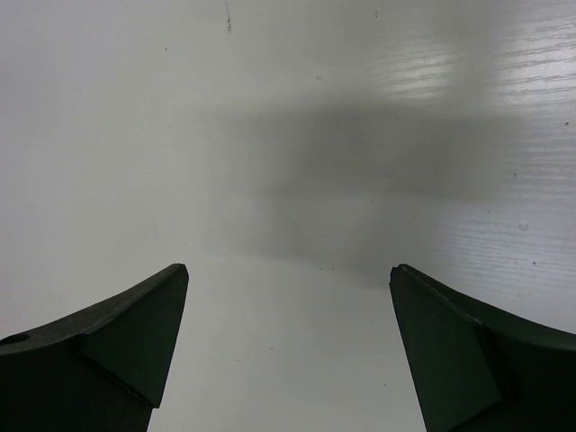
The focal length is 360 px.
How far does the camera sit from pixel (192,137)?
0.224m
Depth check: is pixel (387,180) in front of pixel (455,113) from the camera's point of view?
nope
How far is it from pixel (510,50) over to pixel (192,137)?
0.174m
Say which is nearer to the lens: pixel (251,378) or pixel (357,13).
pixel (357,13)
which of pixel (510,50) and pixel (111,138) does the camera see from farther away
pixel (111,138)
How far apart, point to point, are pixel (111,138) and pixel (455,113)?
0.224m
